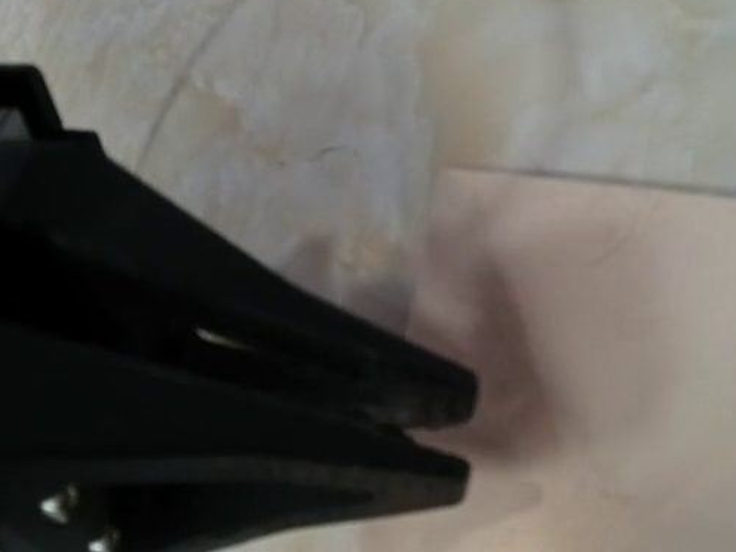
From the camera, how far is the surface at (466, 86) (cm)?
15.7 centimeters.
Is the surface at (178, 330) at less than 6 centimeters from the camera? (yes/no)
No.
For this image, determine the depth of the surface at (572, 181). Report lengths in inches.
5.3 inches.
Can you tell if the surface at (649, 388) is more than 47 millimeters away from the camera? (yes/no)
Yes.
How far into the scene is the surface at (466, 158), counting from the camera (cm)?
15.4 centimeters.
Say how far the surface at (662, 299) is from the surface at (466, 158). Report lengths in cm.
5.4 centimeters.
